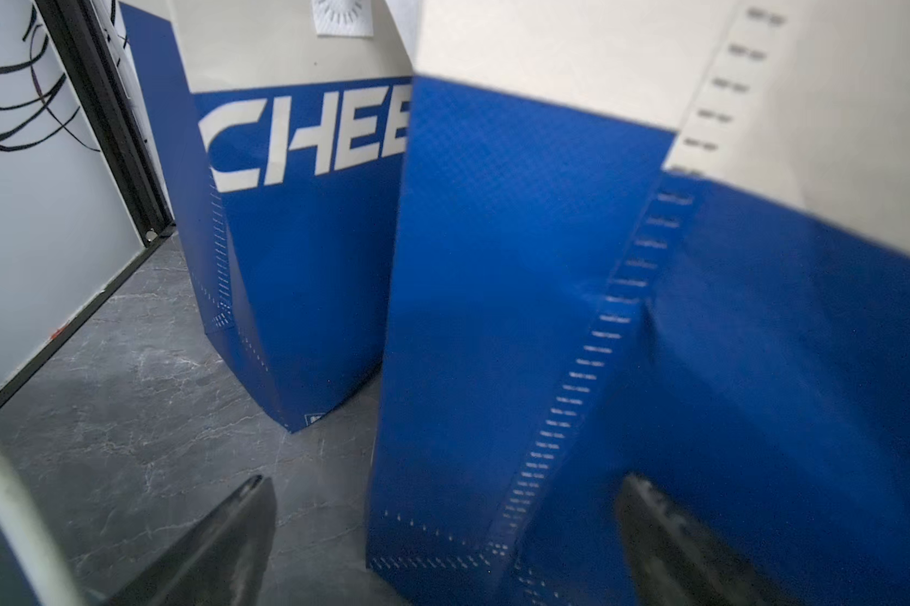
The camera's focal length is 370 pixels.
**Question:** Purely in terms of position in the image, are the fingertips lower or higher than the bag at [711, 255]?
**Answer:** lower

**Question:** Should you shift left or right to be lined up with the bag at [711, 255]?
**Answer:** right

